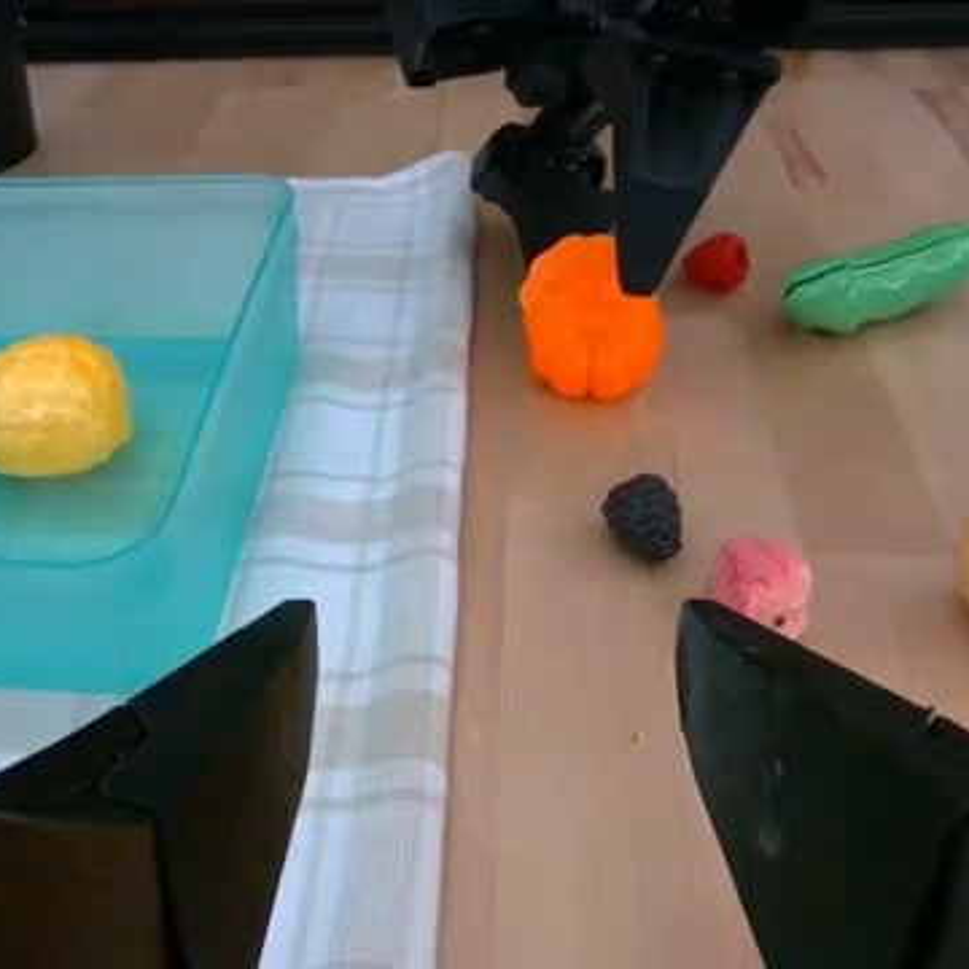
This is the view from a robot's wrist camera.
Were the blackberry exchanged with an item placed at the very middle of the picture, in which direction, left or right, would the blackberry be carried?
left

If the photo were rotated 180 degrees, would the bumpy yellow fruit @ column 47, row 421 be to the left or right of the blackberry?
right

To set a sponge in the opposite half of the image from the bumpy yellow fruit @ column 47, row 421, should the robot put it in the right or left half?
right

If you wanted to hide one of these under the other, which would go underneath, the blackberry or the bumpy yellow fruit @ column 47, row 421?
the blackberry

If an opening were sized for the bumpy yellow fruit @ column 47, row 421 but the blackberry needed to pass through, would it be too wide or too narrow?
too wide

